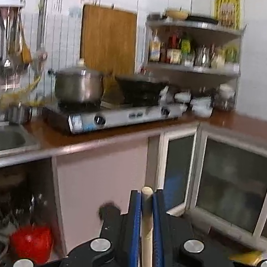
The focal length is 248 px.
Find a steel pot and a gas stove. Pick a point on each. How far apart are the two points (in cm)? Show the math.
Steel pot: at (78, 85), depth ≈ 110.1 cm
Gas stove: at (114, 116), depth ≈ 113.4 cm
Gap in the image plane ≈ 22.4 cm
Depth gap = 113.4 - 110.1 = 3.3 cm
Distance = sqrt(gap in the image plane^2 + depth gap^2) = sqrt(22.4^2 + 3.3^2) = 22.6 cm
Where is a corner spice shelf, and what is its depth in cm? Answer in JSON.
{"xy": [194, 50], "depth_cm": 182.8}
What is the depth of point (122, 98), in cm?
149.2
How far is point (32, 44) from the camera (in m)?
1.23
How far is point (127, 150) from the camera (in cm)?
122.0
